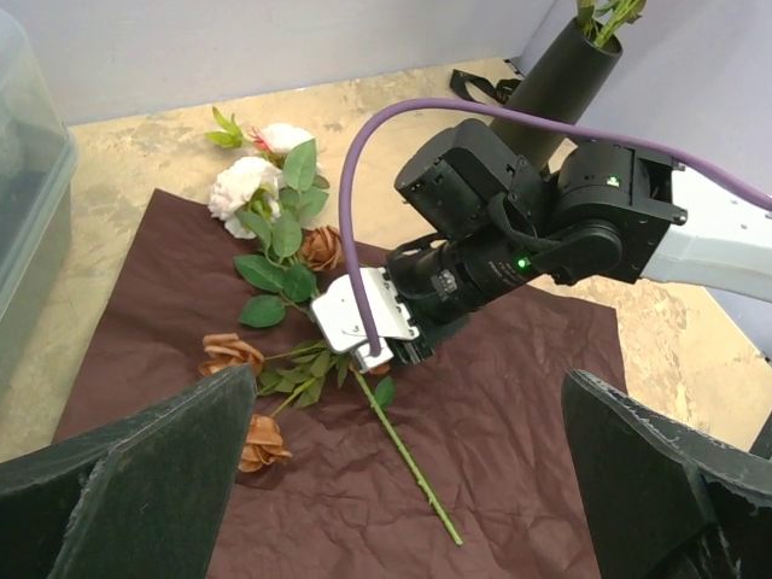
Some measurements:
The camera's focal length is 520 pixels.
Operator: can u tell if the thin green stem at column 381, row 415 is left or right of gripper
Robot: left
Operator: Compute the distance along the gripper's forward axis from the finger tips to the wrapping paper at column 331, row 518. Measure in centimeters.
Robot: around 6.3 cm
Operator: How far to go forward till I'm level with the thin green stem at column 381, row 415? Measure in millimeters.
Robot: around 152 mm
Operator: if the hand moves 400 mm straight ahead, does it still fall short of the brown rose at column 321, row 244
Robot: no
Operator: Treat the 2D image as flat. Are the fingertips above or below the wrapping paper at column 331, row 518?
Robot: above
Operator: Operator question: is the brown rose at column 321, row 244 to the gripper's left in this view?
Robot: yes
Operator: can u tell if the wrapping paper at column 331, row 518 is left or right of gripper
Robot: left
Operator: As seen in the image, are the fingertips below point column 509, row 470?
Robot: no
